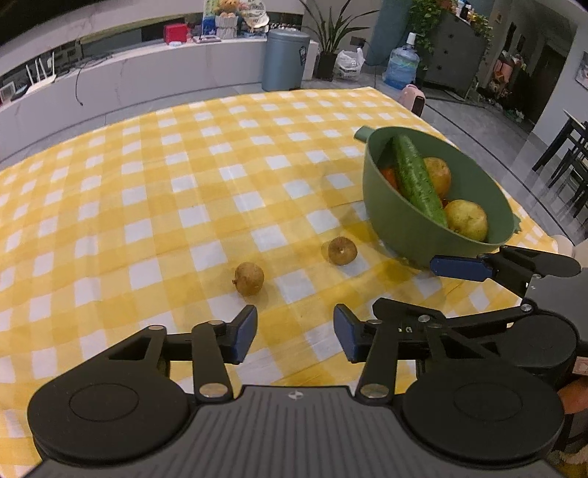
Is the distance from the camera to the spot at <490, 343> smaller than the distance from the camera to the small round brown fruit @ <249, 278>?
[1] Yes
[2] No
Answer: 1
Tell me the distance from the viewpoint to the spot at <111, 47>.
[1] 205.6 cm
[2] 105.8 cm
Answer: 2
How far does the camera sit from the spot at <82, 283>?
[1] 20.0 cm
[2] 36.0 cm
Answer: 1
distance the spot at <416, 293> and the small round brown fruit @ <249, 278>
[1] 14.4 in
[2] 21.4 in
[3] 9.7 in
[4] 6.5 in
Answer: 4
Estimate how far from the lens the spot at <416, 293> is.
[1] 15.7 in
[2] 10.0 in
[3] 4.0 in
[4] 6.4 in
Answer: 2
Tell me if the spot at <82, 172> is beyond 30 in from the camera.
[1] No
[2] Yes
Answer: 1
